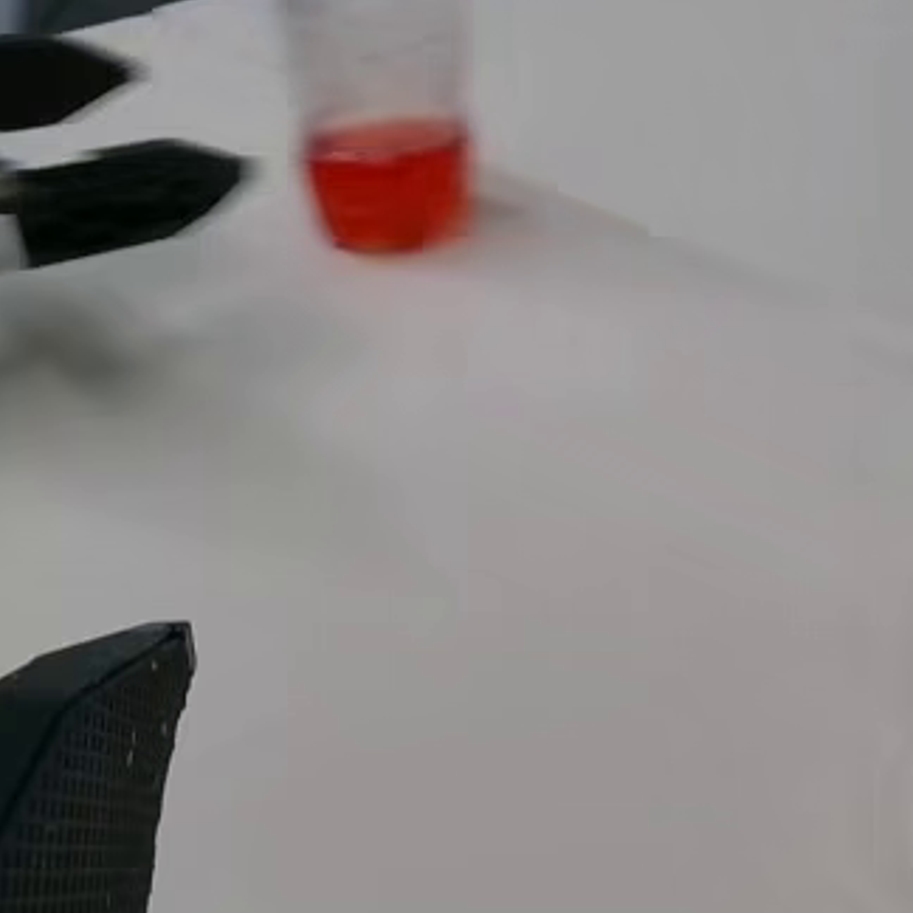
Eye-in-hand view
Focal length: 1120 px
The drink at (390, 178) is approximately 2 in in width.
